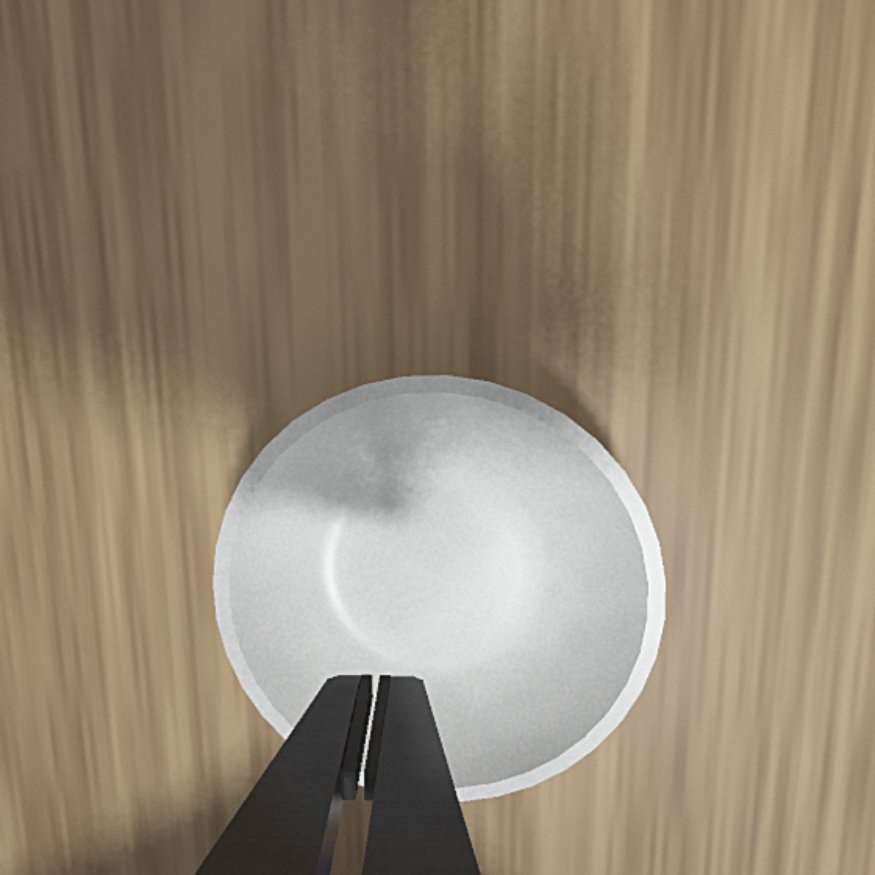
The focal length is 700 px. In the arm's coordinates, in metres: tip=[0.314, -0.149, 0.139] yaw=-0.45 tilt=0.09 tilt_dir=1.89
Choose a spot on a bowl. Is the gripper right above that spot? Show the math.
Bowl: pixel (446, 572)
Going straight down, the gripper lands at: (407, 582)
Gap right in the image ~ 0.009 m
Gap up in the image ~ 0.003 m
Image right, in the arm's axes = (cos(yaw), sin(yaw)) = (cos(-0.45), sin(-0.45)) = (0.900, -0.435)
Image up, in the arm's axes = (-sin(yaw), cos(yaw)) = (0.435, 0.900)
Move = gap right * image right + gap up * image up = 0.009 * (0.900, -0.435) + 0.003 * (0.435, 0.900) = (0.009, -0.001) m
Goal = tip + move = (0.314, -0.149) + (0.009, -0.001) = (0.323, -0.150) m
Distance to move = sqrt(0.009**2 + (-0.001)**2) = 0.009 m
Lined up (within 0.02 m)? 0.009 < 0.02, so yes
